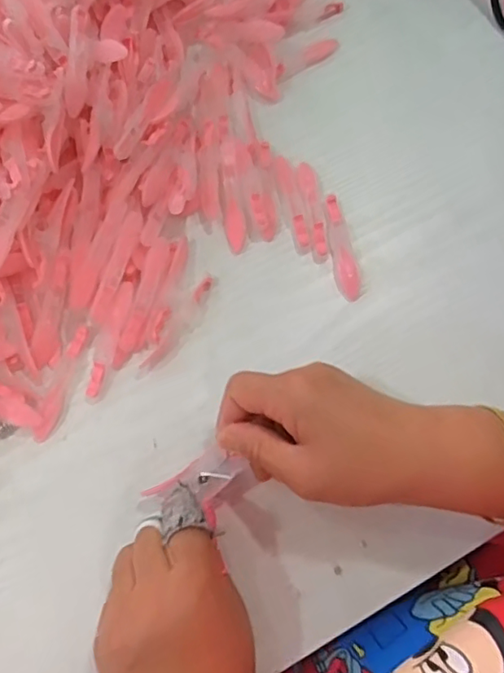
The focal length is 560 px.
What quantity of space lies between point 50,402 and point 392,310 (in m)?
0.235

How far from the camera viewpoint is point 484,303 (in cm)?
38.7

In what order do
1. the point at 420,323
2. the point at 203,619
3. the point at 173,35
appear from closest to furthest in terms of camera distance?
1. the point at 203,619
2. the point at 420,323
3. the point at 173,35

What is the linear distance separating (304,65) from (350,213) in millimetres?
135

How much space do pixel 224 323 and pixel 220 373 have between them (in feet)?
0.116

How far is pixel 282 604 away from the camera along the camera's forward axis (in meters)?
0.332

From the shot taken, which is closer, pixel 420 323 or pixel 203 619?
pixel 203 619

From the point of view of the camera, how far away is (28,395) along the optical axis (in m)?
0.357

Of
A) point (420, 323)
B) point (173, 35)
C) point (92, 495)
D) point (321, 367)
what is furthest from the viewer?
point (173, 35)

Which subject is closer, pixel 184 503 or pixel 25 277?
pixel 184 503

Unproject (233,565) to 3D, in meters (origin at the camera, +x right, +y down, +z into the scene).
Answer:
(-0.011, 0.135, 0.337)

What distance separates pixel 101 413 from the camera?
0.358 metres

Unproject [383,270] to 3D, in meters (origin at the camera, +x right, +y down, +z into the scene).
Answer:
(0.091, -0.046, 0.390)

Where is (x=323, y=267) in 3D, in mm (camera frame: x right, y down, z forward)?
(50, -49, 391)

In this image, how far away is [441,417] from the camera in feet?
0.957

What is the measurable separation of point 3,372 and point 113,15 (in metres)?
0.269

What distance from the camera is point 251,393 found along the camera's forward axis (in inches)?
11.94

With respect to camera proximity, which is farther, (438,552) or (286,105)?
(286,105)

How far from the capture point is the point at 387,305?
15.15 inches

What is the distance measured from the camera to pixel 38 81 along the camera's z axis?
13.53 inches

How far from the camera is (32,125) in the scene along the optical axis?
358 millimetres

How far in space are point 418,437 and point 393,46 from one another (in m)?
0.336

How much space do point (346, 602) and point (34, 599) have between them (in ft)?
0.599
